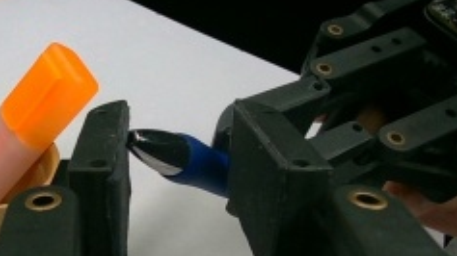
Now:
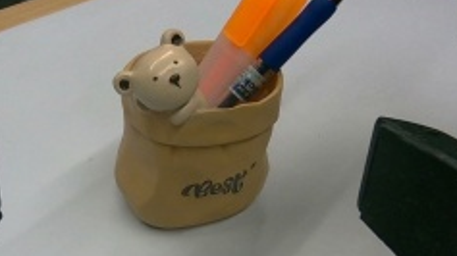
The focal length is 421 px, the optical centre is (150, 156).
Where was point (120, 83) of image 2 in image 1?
out of view
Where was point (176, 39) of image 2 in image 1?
out of view
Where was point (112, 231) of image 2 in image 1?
out of view
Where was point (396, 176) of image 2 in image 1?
on the gripper
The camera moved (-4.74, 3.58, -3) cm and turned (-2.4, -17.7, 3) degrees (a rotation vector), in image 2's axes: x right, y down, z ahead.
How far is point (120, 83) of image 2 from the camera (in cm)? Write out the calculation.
In image 1: out of view, so can't triangulate
Depth ≈ 17.2 cm
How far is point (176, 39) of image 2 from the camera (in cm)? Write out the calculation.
In image 1: out of view, so can't triangulate
Depth ≈ 17.5 cm
